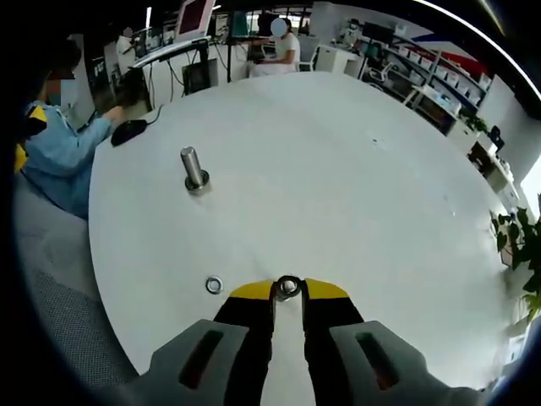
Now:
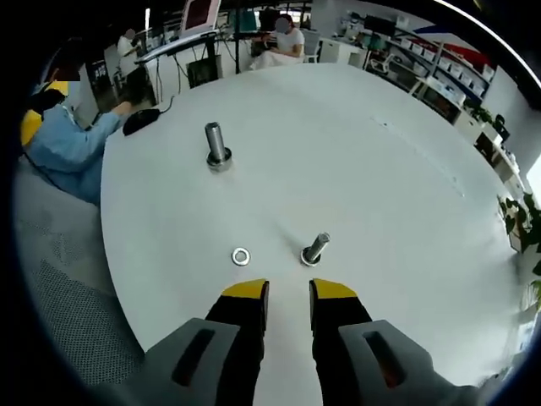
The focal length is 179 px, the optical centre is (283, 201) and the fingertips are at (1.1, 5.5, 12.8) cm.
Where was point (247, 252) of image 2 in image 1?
[221, 280]
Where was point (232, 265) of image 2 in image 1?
[207, 292]
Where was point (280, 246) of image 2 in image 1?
[254, 275]
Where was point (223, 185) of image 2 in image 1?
[201, 210]
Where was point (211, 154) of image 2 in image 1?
[189, 178]
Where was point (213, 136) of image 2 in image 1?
[189, 162]
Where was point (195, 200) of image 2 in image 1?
[174, 224]
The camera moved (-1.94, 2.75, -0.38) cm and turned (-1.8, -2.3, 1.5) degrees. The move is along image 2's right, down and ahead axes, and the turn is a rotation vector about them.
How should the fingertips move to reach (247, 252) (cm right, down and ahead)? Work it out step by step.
Same point in image 1: (221, 280)
Lens distortion: too large to triangulate
Estimated depth: about 17.5 cm
Right of the camera = (x - centre x) * depth / focal length = (247 - 283) * 17.5 / 179 = -3.5 cm
Down from the camera = (y - centre y) * depth / focal length = (252 - 201) * 17.5 / 179 = 5.0 cm
Offset = (right, down, depth) - fingertips = (-3.5, 5.0, 17.5) - (1.1, 5.5, 12.8) = (-4.6, -0.5, 4.7) cm
Would closing now pinch that exact spot? no
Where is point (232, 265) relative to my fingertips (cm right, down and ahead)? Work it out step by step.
Same point in image 1: (207, 292)
Lens distortion: too large to triangulate
Estimated depth: about 16.7 cm
Right of the camera: about -5.1 cm
Down from the camera: about 6.4 cm
Offset = (right, down, depth) - fingertips = (-5.1, 6.4, 16.7) - (1.1, 5.5, 12.8) = (-6.2, 0.9, 3.9) cm
Would closing now pinch that exact spot? no
